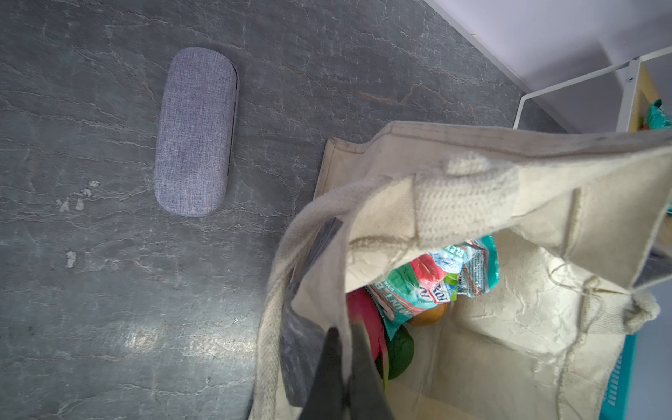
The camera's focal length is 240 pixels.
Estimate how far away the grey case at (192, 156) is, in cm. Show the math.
Physical size ~ 15.9 cm
Opposite edges: (185, 216), (206, 48)
Size in the image = sqrt((206 - 185)**2 + (216 - 48)**2) = 169 px
Depth = focal length * physical size / size in the image = 240 * 15.9 / 169 = 22.6 cm
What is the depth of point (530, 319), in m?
0.254
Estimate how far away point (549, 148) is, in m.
0.089
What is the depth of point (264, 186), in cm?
29.0
